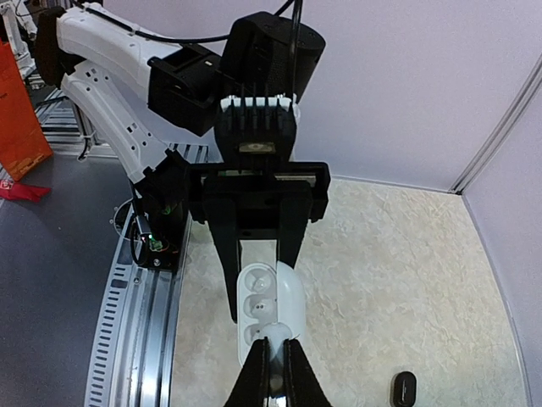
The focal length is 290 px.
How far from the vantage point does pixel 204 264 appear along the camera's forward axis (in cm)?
47.4

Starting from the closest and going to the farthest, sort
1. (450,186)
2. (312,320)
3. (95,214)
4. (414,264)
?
(312,320)
(95,214)
(414,264)
(450,186)

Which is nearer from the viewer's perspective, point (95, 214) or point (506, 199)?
point (95, 214)

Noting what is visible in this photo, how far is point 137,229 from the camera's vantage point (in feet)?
1.454

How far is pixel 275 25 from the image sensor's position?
193mm

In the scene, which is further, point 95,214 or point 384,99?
point 384,99

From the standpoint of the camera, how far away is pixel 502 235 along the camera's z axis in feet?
1.872

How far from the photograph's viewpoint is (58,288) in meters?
0.384

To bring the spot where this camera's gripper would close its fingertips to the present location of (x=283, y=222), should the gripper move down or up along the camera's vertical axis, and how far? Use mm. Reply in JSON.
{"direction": "up", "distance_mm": 40}

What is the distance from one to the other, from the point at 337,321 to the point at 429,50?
53.1cm

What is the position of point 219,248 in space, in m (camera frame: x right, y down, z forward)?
(-0.033, 0.028, 0.177)

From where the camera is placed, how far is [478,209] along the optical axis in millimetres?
671

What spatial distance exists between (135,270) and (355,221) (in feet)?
1.424

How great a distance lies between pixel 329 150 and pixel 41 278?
2.165 ft

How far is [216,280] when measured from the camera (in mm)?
459

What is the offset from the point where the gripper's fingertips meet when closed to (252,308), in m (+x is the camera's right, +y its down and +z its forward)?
(-0.012, 0.006, 0.059)

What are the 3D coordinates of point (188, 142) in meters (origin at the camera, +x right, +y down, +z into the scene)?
(-0.198, -0.142, 0.653)

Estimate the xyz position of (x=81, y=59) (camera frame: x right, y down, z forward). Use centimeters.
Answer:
(-26.2, -19.6, 30.5)

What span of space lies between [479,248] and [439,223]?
136mm

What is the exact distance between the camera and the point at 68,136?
0.612 metres

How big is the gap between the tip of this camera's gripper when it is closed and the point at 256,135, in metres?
0.085

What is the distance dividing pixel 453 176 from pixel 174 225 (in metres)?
0.752

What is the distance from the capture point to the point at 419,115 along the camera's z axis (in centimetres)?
57.7

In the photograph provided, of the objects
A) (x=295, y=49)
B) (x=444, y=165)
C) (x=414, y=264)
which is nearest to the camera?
(x=295, y=49)

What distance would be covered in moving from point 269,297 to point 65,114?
84.7 cm

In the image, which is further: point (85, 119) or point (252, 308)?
point (85, 119)

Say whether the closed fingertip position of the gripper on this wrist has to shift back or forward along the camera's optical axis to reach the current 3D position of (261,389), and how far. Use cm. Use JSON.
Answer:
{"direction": "back", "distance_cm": 3.0}
